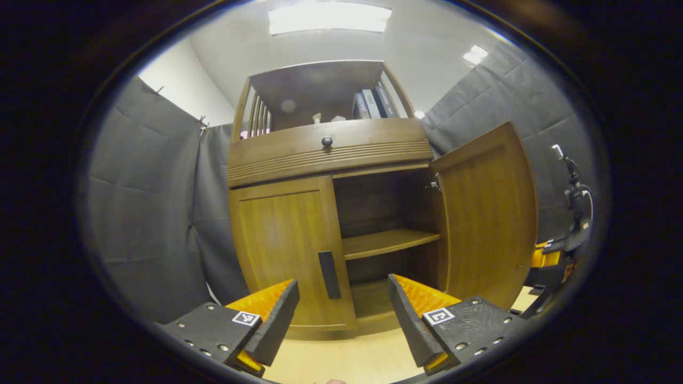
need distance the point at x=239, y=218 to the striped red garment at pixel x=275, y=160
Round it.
can't see any striped red garment
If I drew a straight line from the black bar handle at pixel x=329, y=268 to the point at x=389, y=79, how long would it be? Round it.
32 in
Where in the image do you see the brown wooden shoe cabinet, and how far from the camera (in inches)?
x=331, y=154, 17 in
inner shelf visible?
yes
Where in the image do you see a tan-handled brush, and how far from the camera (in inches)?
not found
